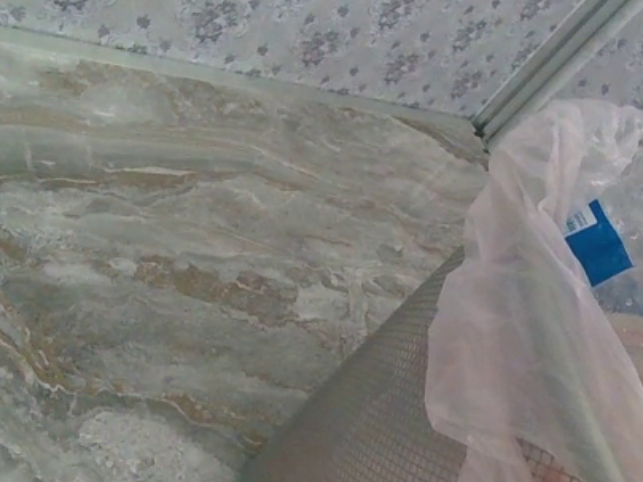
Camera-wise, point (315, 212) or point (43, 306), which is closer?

point (43, 306)

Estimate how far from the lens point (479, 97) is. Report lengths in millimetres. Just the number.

831

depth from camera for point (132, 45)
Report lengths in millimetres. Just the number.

580

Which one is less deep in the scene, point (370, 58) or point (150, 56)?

point (150, 56)

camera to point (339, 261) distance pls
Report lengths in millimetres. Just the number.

538

